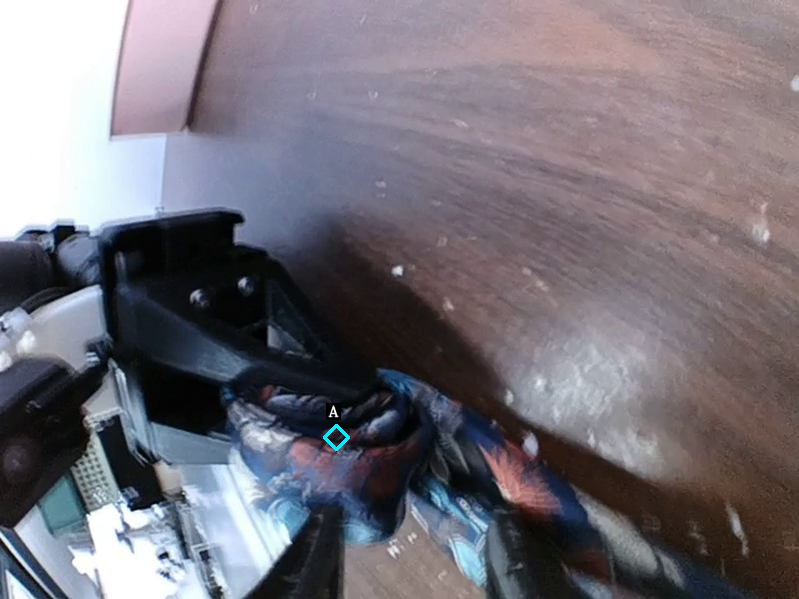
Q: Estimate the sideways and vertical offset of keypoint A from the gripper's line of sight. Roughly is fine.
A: 0.02 metres left, 0.02 metres up
